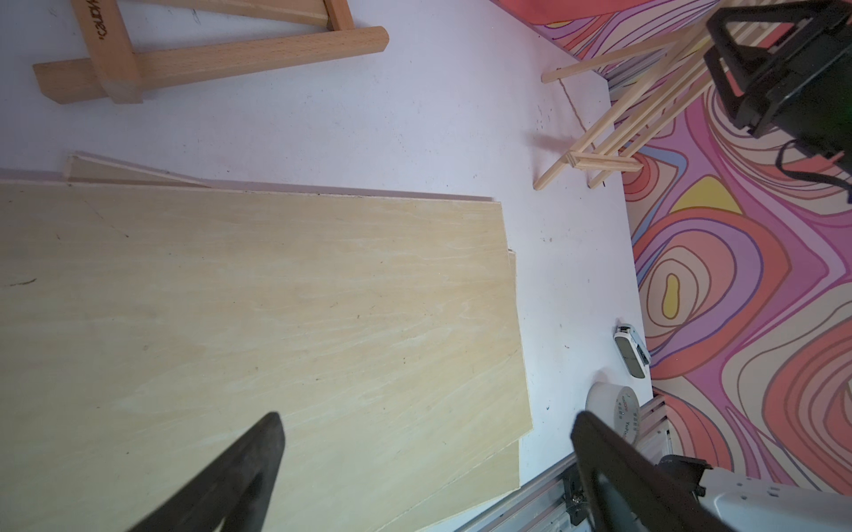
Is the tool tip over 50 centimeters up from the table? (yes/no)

No.

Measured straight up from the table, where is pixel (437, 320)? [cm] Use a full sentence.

Measured up from the table, pixel (437, 320) is at 1.6 centimeters.

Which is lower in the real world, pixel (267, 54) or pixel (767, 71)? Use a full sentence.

Of pixel (267, 54) and pixel (767, 71), pixel (267, 54) is lower.

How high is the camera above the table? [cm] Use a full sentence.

The camera is 29.6 centimeters above the table.

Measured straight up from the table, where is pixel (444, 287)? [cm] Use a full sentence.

Measured up from the table, pixel (444, 287) is at 1.5 centimeters.

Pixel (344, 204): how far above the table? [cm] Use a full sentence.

Pixel (344, 204) is 1.5 centimeters above the table.

